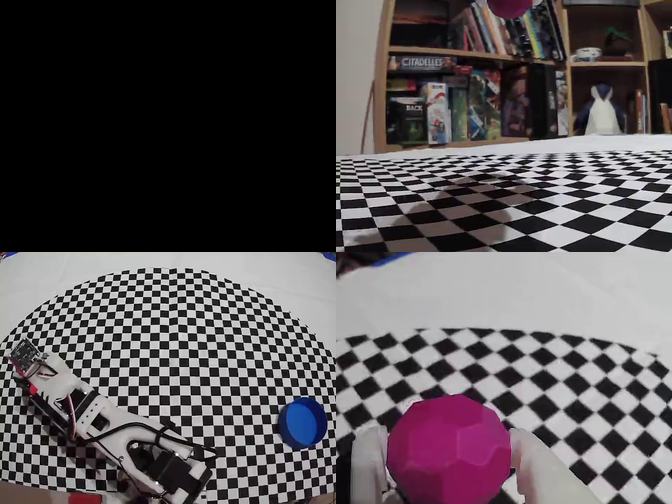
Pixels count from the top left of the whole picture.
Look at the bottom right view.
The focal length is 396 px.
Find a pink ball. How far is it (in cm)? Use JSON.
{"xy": [449, 452], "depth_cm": 10.3}
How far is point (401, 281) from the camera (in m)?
0.423
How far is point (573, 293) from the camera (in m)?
0.410
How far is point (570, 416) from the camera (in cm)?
29.7
